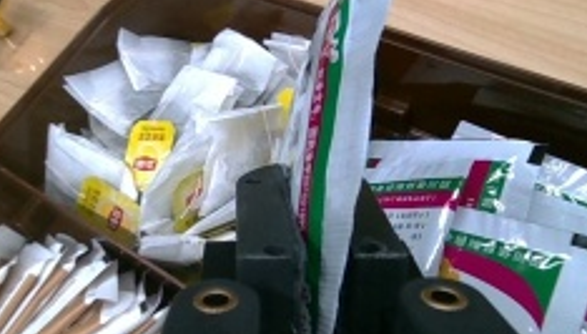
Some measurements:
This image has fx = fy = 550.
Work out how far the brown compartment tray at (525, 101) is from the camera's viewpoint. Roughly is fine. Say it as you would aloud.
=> twenty-one centimetres
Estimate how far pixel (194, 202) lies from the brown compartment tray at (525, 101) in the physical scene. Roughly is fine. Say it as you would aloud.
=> thirteen centimetres
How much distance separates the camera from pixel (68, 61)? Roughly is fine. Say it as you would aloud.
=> twenty-five centimetres
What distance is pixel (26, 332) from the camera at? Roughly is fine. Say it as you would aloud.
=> twenty centimetres
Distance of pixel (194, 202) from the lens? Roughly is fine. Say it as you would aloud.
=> twenty-two centimetres
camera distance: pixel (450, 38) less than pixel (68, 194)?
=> no
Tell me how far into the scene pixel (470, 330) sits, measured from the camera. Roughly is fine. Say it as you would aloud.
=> six centimetres
